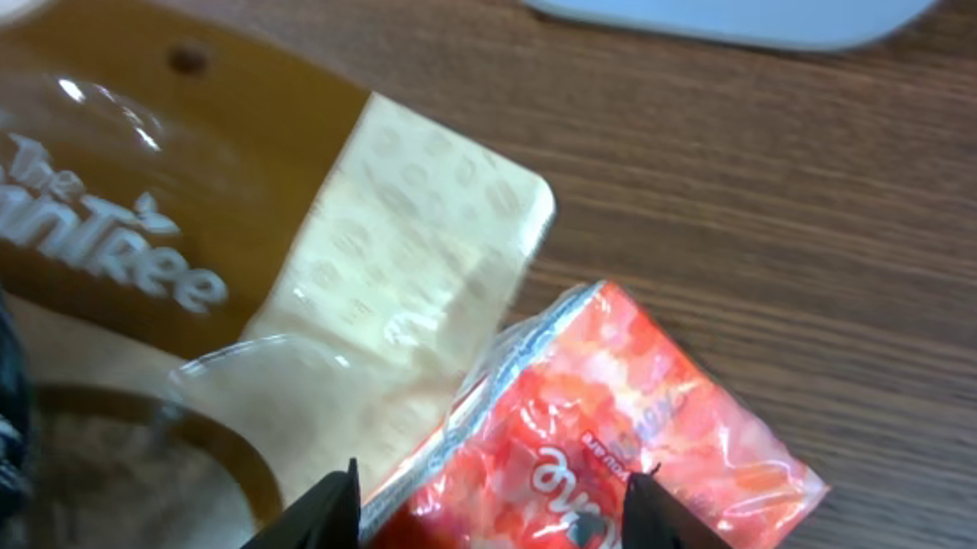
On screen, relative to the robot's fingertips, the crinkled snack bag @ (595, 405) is higher.
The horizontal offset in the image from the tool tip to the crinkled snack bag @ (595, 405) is 1.7 centimeters right.
